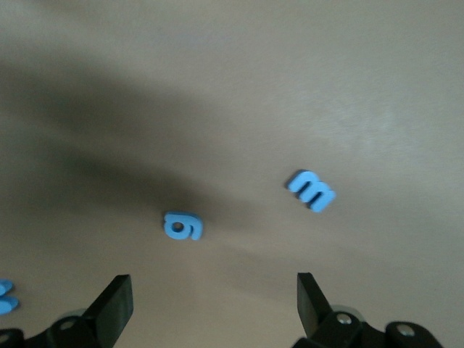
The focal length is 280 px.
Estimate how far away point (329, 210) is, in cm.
25.1
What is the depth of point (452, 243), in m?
0.259
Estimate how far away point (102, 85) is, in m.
0.227
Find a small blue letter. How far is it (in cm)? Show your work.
Pixel: (191, 228)
Opposite edges: (164, 225), (202, 226)
Size in the image = √((202 − 164)² + (226 − 225)²) = 38 px
Physical size ≈ 3.4 cm
Distance from the camera = focal length × physical size ÷ size in the image = 280 × 3.4 ÷ 38 = 25.1 cm
